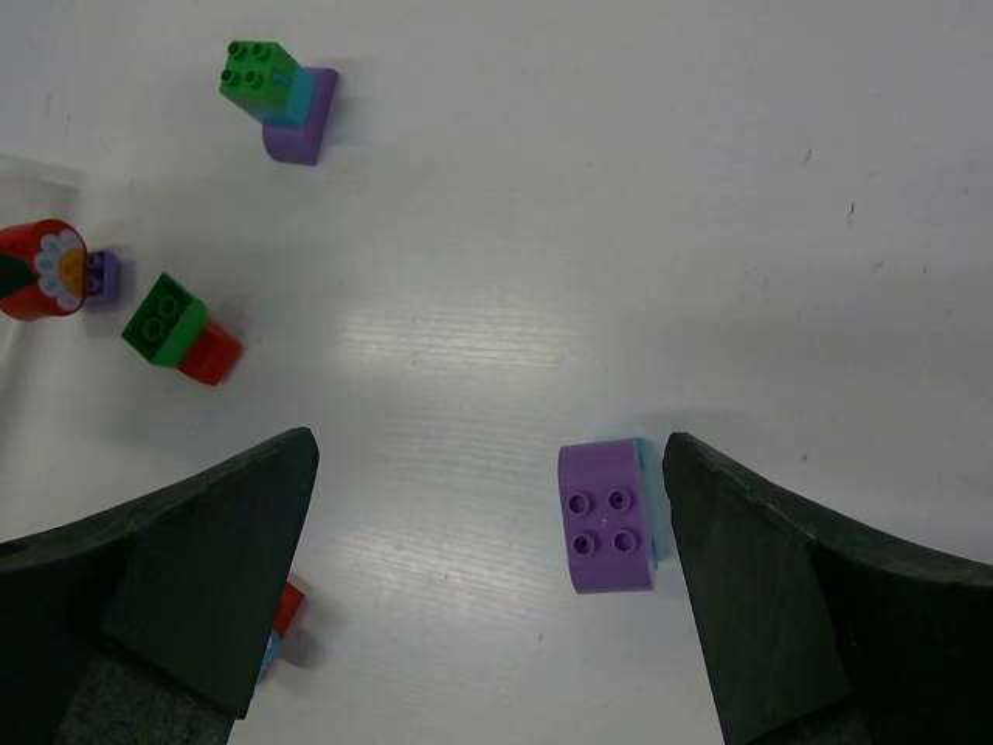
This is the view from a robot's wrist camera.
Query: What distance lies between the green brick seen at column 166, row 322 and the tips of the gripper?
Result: about 11.5 in
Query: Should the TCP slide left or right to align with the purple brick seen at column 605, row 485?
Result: right
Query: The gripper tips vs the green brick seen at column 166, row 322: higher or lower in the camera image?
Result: lower
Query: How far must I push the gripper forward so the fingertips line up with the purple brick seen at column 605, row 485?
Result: about 1.5 in
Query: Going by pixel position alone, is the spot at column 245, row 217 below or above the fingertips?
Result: above
